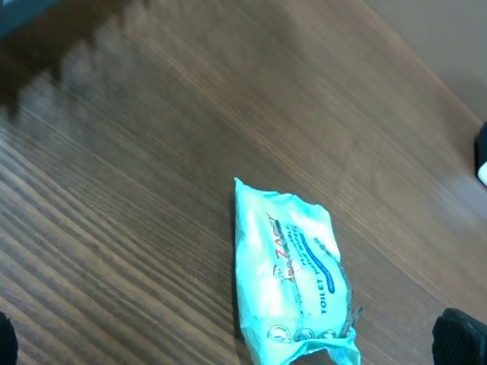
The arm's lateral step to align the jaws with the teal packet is 3.3 centimeters right.
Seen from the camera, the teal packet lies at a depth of 20.7 centimeters.
